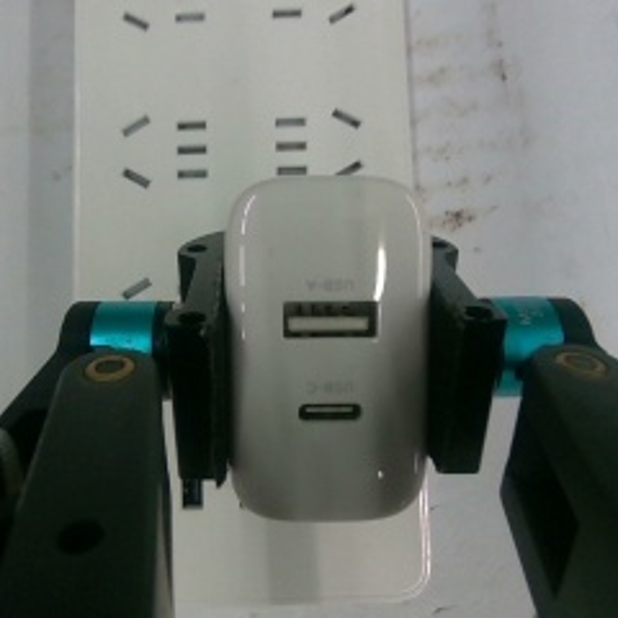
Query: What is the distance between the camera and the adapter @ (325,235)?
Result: 9.2 cm.
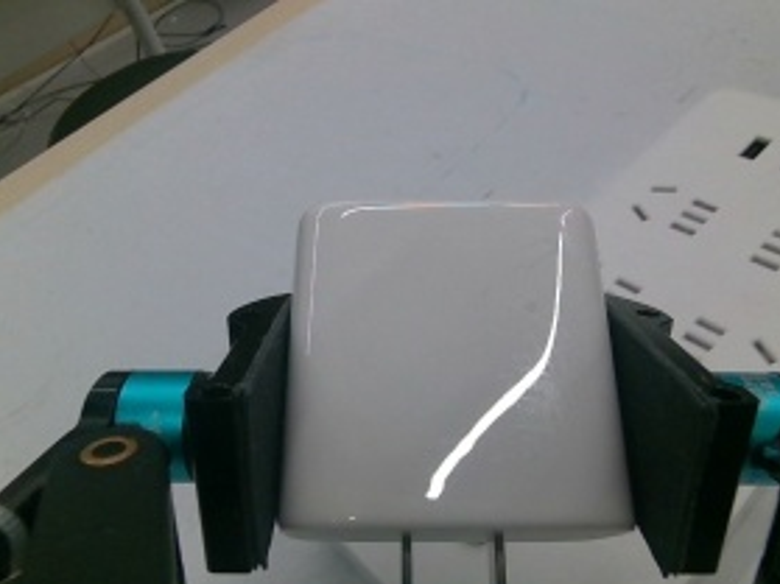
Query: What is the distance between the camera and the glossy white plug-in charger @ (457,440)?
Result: 7.2 cm.
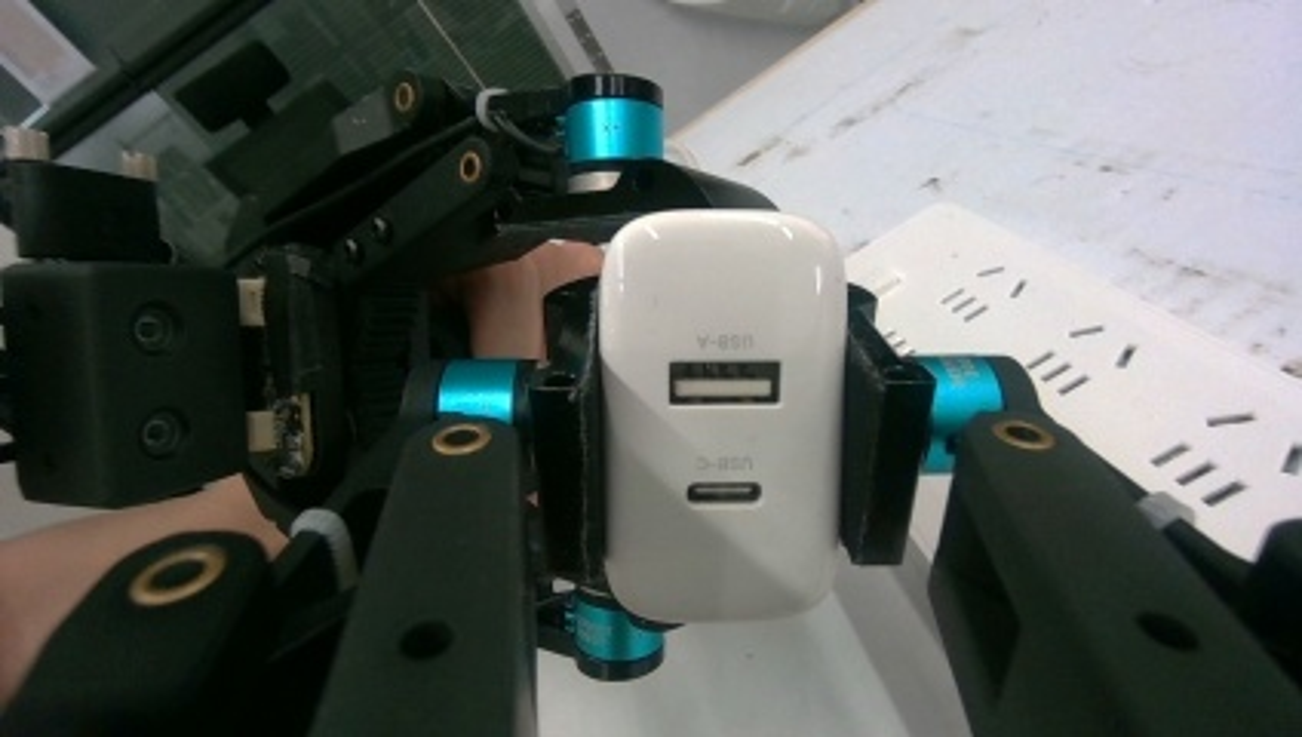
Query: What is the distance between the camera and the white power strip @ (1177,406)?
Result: 15.0 cm.
